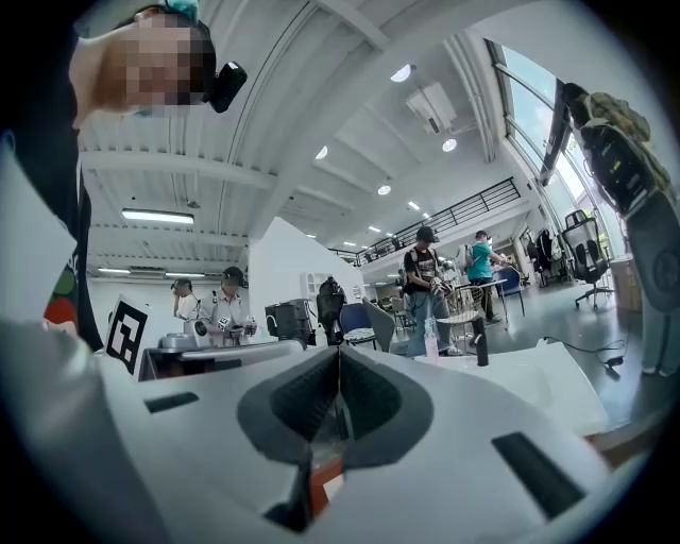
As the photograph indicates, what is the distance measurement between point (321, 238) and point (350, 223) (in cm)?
166.4

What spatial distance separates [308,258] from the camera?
4426 millimetres

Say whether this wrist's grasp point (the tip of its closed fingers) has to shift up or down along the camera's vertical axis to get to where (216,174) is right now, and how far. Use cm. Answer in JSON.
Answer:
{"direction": "up", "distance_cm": 111.2}

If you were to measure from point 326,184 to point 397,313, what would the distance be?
547.3cm

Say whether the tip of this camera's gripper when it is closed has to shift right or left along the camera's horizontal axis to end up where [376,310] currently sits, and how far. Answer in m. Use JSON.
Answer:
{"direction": "right", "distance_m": 0.217}

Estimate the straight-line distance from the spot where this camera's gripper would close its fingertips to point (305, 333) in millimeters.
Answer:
2094

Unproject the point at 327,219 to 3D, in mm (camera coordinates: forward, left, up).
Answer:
(7979, 596, 2562)

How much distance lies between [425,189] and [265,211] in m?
6.09

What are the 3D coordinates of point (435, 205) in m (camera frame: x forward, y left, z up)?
(5.494, -3.747, 2.502)

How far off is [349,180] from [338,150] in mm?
1306

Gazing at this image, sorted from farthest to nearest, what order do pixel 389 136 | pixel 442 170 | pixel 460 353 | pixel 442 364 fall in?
pixel 442 170
pixel 389 136
pixel 460 353
pixel 442 364

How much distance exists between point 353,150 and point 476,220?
15.160ft

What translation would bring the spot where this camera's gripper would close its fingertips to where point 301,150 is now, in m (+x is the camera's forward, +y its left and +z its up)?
(1.259, 0.375, 1.245)

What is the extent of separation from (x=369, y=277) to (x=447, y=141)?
19.351ft

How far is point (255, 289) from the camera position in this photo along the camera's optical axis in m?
2.74

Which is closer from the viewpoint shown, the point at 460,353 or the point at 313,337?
the point at 460,353

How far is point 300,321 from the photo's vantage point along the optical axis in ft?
6.54

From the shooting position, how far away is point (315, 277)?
167.33 inches

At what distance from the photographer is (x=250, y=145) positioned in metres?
1.32

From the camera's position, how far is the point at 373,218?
7238 millimetres

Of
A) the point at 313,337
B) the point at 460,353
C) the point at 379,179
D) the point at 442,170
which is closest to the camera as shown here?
the point at 460,353

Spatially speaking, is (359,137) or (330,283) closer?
(330,283)

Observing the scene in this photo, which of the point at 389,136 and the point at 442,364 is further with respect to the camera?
the point at 389,136

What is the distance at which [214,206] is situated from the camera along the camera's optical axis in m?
2.02

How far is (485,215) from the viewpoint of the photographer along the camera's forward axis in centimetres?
383.3

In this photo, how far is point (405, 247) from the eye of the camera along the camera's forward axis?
6.10 m

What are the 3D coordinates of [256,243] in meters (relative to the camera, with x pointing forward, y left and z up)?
(3.061, 1.702, 0.526)
